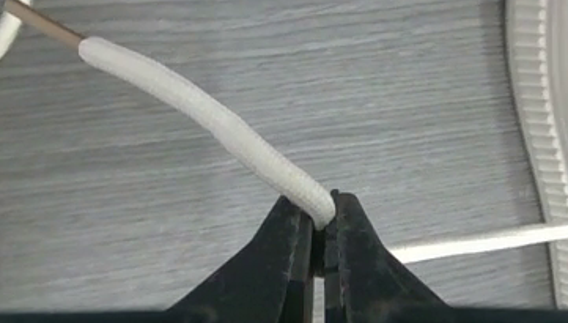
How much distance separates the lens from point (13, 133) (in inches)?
8.53

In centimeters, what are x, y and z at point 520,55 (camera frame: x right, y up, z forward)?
(9.0, 4.0, 25.1)

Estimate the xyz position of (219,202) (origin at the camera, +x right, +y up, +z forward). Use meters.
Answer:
(-0.022, -0.014, 0.240)

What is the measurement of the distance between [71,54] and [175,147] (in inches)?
1.76

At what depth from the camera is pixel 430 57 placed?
0.253m

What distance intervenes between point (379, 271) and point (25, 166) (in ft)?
0.511

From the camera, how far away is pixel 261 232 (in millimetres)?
117

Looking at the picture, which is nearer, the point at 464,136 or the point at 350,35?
the point at 350,35

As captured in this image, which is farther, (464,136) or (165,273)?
(464,136)

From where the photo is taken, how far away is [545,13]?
0.775 ft

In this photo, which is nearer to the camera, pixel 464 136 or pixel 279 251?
pixel 279 251

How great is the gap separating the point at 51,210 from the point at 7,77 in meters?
0.044

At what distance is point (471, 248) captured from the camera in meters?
0.274

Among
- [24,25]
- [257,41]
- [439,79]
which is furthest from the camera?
[439,79]

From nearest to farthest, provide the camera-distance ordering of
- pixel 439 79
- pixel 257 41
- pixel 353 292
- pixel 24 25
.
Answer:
pixel 353 292
pixel 24 25
pixel 257 41
pixel 439 79

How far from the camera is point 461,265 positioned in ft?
0.898

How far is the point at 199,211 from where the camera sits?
0.239m

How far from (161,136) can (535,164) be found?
0.148 meters

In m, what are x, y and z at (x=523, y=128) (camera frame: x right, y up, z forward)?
(0.096, 0.013, 0.266)

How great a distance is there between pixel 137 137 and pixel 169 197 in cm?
2.3

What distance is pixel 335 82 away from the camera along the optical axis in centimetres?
24.4

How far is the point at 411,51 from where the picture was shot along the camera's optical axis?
25.0 centimetres

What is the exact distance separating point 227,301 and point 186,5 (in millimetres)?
156
